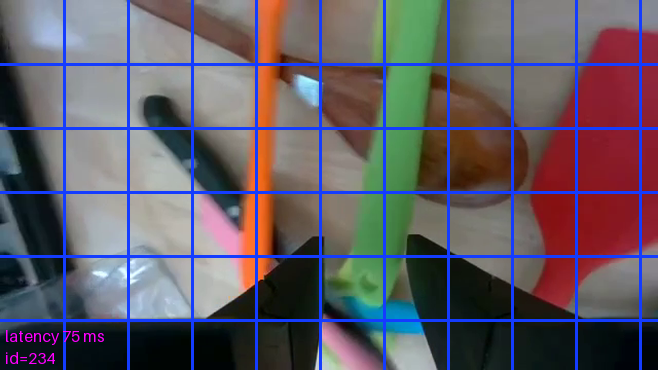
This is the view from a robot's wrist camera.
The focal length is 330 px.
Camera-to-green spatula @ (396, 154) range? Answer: 11 cm
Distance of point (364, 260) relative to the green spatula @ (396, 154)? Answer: 4 cm
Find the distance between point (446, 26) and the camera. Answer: 11 cm
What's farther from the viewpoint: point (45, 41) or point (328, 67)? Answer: Point (45, 41)
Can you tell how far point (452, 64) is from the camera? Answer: 11 cm
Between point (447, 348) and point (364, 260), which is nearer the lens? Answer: Point (447, 348)
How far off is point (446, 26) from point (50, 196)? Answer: 40 cm
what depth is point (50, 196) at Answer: 34 cm
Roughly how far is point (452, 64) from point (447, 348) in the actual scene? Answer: 9 cm
